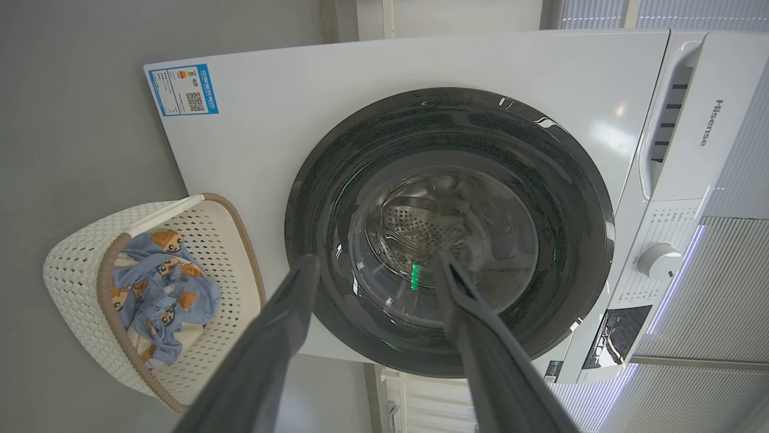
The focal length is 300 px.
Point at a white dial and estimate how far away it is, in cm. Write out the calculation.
Position in the image: (659, 261)
Edge pixels: (648, 276), (672, 247)
Size in pixels = sqrt((672 - 648)^2 + (276 - 247)^2) = 38 px
Actual size: about 4.9 cm
Distance from the camera = focal length * actual size / size in pixels = 300 * 4.9 / 38 = 38.7 cm
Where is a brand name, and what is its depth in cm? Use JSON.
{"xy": [711, 123], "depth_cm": 28.2}
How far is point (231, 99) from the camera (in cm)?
36.3
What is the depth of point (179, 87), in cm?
36.3
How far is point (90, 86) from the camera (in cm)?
33.2
